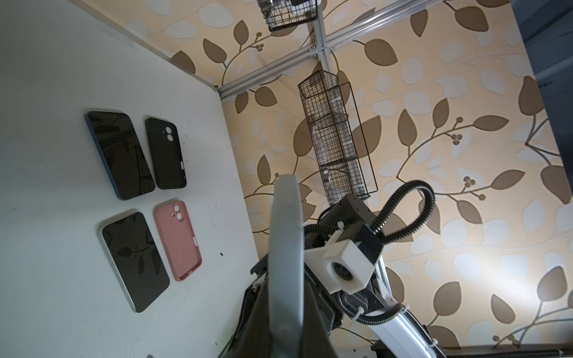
[request] Moving the empty pink case at (178, 240) away from the photo's centre by pulling: which side is the puller on, left or right?
[reply] Left
[request] Which direction, right or left, would you tug the blue-edged phone to get it farther from the middle of the image?
[reply] Left
